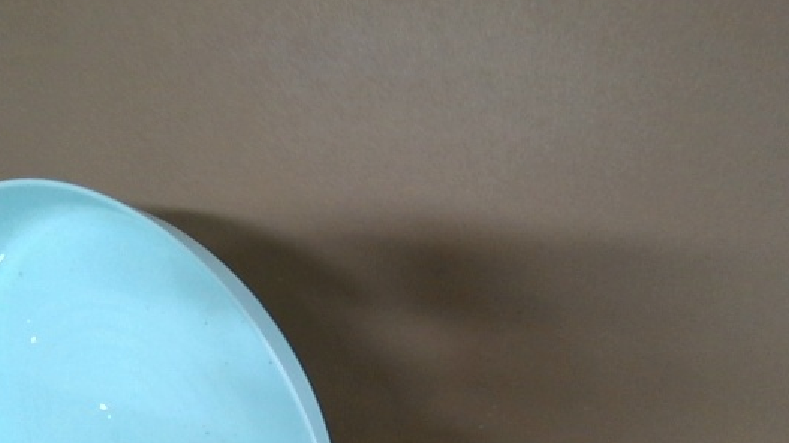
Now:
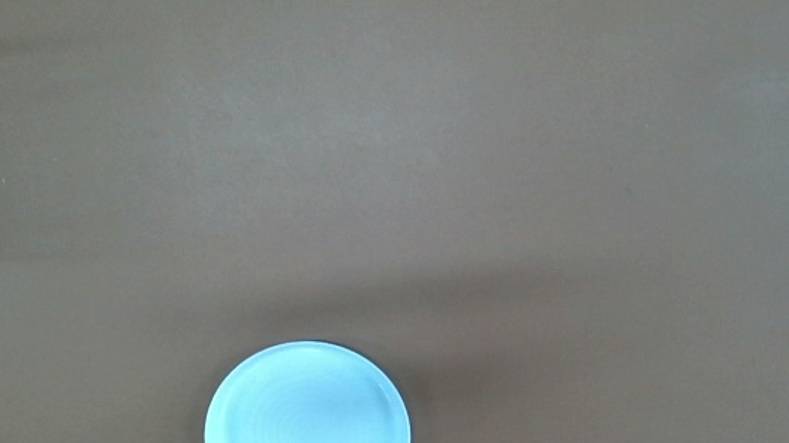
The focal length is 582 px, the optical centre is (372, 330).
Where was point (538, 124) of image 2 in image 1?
out of view
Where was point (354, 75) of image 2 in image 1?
out of view
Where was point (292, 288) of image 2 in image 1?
[247, 209]
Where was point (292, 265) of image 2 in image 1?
[257, 160]
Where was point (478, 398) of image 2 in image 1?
out of view
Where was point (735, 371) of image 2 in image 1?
out of view
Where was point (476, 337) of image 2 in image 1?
[610, 418]
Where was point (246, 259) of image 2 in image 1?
[162, 122]
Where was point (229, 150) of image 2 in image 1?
out of view
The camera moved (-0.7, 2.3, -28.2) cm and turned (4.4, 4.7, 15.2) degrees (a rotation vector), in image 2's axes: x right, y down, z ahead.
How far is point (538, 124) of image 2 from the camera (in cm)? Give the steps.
In image 1: out of view, so can't triangulate
Estimated depth ~ 48.7 cm
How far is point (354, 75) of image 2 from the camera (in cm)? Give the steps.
In image 1: out of view, so can't triangulate
Estimated depth ~ 47.5 cm
